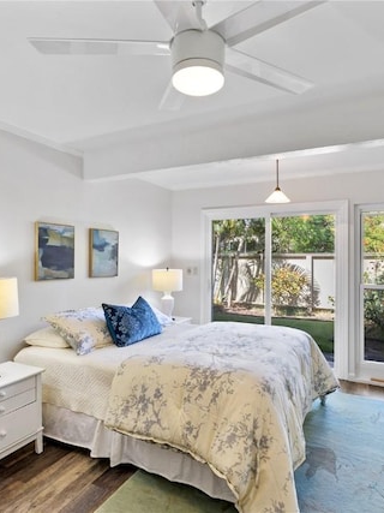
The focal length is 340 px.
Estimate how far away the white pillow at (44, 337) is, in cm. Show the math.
Edges: (23, 341), (69, 345)
True size ≈ 38.0 cm
Apparent size = √((69 - 23)² + (345 - 341)²) = 46 px
Depth = focal length · true size / apparent size = 340 · 38.0 / 46 = 280.9 cm
